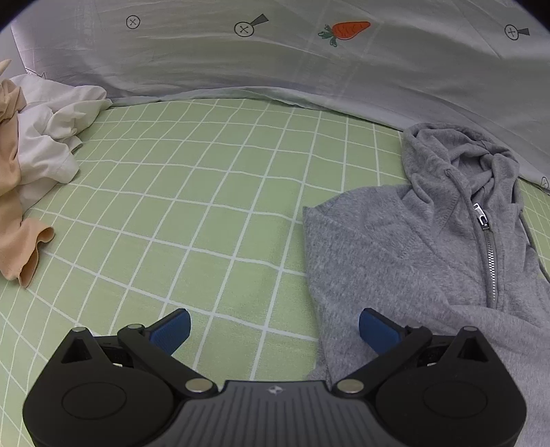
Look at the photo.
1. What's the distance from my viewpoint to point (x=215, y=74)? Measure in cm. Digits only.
32.6
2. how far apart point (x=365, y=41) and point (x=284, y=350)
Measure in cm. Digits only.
38.7
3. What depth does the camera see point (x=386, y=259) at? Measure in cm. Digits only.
17.4
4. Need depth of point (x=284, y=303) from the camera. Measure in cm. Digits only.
17.8
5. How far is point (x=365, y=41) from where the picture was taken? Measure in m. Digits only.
0.249
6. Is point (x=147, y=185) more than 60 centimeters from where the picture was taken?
No
